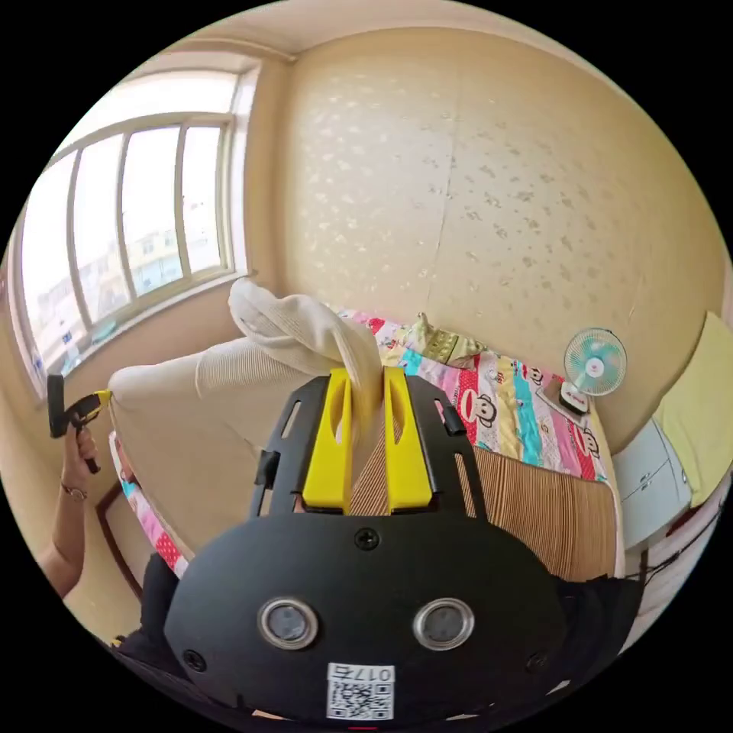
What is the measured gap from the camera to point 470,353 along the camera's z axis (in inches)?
44.94

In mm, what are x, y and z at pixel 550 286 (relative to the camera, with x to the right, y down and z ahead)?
(1087, -511, 916)

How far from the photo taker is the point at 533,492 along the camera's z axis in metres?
0.553

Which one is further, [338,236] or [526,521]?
[338,236]

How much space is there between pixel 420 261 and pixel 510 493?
1353mm

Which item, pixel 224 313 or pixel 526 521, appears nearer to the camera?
pixel 526 521

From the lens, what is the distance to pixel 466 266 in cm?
113.5

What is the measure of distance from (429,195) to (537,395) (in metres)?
1.344

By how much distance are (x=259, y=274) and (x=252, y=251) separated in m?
0.237

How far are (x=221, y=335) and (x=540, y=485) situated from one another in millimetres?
2324

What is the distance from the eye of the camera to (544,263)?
2.861 ft

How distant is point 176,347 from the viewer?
4.165 feet

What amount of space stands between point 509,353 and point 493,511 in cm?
108.6

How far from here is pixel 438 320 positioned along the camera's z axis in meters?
1.407

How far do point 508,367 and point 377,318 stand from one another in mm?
969

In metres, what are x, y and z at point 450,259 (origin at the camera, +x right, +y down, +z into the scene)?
(0.525, -0.707, 1.167)

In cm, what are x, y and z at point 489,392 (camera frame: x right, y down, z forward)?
(63.0, 10.0, 98.8)

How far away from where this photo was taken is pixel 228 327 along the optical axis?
1666 millimetres

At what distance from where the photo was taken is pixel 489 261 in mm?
1047

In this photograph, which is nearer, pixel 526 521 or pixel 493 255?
pixel 526 521

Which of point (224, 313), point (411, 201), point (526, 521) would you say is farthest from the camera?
point (224, 313)

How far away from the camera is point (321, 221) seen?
1.457 m

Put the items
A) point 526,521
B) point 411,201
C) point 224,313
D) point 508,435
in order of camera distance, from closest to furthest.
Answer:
point 526,521 → point 508,435 → point 411,201 → point 224,313
